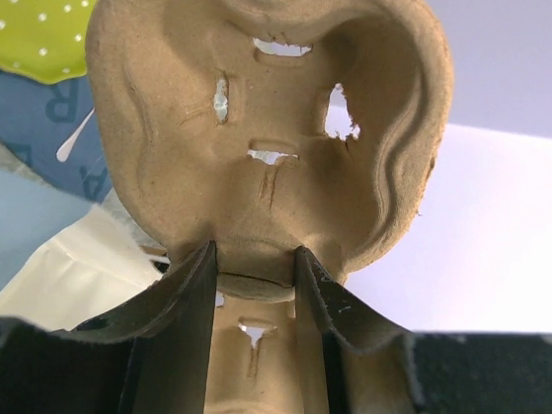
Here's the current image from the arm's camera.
Between the spot at (x=159, y=57) and the spot at (x=467, y=231), the nearer to the camera turns out to be the spot at (x=159, y=57).
Between the spot at (x=65, y=77) and the spot at (x=437, y=273), the nearer to the camera turns out to be the spot at (x=65, y=77).
Between the spot at (x=196, y=39) and the spot at (x=441, y=251), the nearer to the camera turns out to be the spot at (x=196, y=39).
Between the spot at (x=65, y=77) and the spot at (x=196, y=39), the distance is 43.1cm.
The depth at the spot at (x=355, y=202) is 13.6cm.
A straight line from the spot at (x=355, y=202) to the spot at (x=441, y=251) would be 78.1cm long.
The distance separating the spot at (x=467, y=231) and the spot at (x=159, y=57) is roughly 85.0cm.
